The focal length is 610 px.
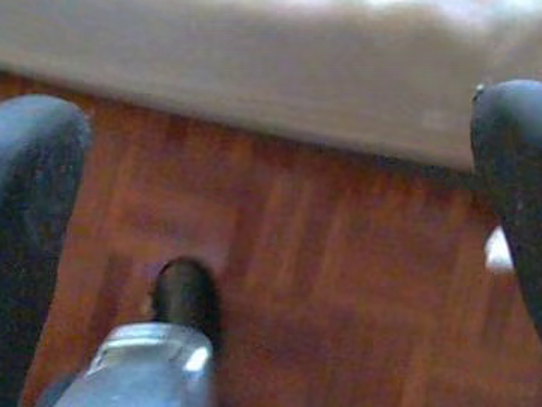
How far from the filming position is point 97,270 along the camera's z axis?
0.687 metres

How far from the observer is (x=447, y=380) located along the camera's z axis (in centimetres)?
68.8

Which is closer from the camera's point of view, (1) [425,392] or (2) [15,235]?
(2) [15,235]

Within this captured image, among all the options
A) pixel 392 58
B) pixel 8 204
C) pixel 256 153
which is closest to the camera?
pixel 8 204

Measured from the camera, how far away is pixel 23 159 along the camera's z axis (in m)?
0.075

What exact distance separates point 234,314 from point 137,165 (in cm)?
19.7

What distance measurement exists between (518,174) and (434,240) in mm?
609

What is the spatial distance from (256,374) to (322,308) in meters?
0.103

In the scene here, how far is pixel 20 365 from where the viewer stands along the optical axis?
79 mm

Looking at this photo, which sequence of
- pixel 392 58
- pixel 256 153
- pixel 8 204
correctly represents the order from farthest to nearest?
pixel 256 153
pixel 392 58
pixel 8 204

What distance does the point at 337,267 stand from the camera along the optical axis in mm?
682

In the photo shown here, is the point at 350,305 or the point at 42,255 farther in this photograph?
the point at 350,305

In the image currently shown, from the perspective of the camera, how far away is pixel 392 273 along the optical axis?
2.252 ft

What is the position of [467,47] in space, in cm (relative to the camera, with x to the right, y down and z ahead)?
(8.3, -6.6, 25.2)

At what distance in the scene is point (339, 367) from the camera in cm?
69.0

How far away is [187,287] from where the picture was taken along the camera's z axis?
2.195ft

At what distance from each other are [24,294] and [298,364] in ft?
2.088

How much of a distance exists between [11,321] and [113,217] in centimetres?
62.2

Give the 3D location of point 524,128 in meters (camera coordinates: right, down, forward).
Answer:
(0.035, -0.010, 0.084)

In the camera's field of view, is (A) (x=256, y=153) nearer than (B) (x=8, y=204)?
No

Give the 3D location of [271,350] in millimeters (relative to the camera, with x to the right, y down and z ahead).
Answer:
(0, 162, 689)

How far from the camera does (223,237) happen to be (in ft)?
2.252

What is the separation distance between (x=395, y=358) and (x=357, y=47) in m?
0.493
